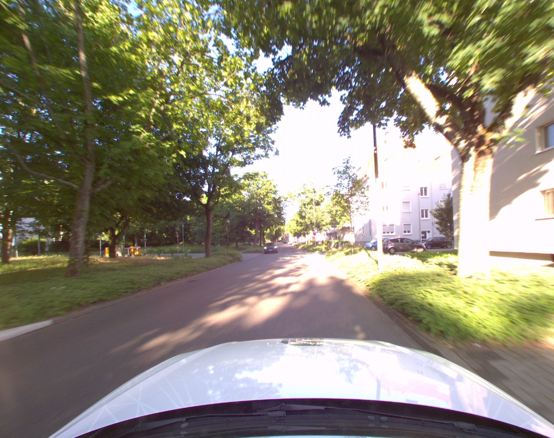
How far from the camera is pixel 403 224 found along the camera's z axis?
35.1 m

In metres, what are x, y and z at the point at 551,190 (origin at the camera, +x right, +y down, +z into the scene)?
(11.23, -1.18, 9.92)

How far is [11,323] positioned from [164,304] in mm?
2699

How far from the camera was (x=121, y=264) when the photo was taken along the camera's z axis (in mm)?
18877

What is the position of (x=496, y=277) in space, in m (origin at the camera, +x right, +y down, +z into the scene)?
(4.21, 1.10, 4.61)

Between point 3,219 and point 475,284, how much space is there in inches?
850

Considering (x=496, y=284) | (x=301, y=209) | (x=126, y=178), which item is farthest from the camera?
(x=301, y=209)

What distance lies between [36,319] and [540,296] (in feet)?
29.7

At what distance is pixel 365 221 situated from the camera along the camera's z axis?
38.6m

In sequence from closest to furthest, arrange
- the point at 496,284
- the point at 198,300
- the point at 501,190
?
1. the point at 496,284
2. the point at 198,300
3. the point at 501,190

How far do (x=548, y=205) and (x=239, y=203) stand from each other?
35479 mm

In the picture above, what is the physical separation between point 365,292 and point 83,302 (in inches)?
288

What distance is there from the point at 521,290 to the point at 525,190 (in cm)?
1070

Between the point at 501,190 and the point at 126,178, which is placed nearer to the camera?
the point at 126,178

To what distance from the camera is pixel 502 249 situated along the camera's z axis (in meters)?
12.1

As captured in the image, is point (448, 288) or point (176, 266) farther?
point (176, 266)

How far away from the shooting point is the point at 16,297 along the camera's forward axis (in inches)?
260

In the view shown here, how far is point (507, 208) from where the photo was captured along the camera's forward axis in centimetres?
1188

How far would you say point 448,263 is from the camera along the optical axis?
6050 millimetres

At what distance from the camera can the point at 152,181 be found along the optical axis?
409 inches

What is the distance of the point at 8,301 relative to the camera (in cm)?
623

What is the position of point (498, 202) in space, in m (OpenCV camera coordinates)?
(11.21, -0.85, 12.47)

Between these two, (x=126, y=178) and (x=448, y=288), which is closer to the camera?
(x=448, y=288)
